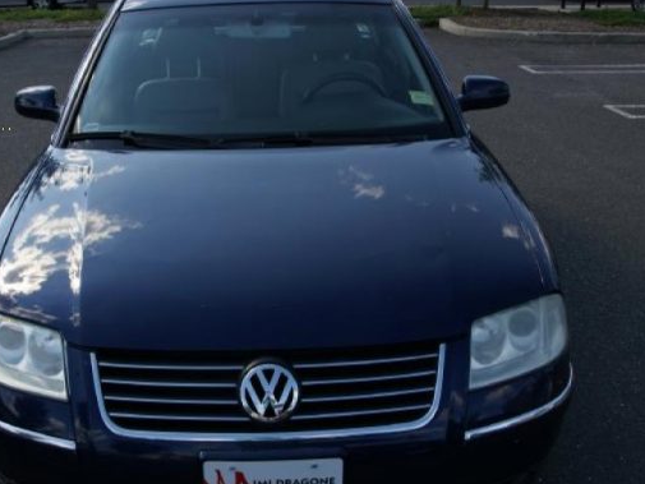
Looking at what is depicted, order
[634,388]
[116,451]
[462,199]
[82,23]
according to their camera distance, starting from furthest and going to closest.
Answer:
[82,23]
[634,388]
[462,199]
[116,451]

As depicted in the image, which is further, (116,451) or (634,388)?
(634,388)

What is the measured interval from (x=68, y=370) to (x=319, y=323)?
691 mm

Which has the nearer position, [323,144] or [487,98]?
[323,144]

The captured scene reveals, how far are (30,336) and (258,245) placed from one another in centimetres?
71

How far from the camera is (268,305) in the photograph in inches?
97.3

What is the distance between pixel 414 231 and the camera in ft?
9.33

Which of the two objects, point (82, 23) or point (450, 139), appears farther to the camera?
point (82, 23)

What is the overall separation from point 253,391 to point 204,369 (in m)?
0.14

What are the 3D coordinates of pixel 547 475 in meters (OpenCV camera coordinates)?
(0.79, 0.83, 3.29)

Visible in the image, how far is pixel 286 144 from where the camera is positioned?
3.51 meters

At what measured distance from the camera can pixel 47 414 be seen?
7.91 ft

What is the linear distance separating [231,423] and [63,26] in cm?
1672

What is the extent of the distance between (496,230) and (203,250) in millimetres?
927

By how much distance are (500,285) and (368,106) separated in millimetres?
1349

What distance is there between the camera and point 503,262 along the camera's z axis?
2755mm

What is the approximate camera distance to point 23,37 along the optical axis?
16429 millimetres

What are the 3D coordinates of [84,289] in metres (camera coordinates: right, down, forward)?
(-0.67, 0.13, 2.54)

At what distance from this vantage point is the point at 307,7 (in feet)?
13.6

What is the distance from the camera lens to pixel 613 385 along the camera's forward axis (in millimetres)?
3911

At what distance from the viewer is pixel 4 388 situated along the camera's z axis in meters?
2.49

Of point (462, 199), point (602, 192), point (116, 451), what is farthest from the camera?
point (602, 192)

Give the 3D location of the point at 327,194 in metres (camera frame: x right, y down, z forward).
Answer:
(0.02, -0.16, 3.07)
